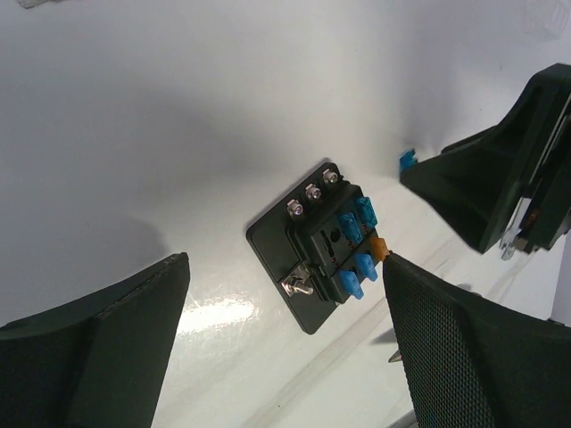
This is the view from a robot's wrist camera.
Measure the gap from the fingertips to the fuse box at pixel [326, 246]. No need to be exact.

5 centimeters

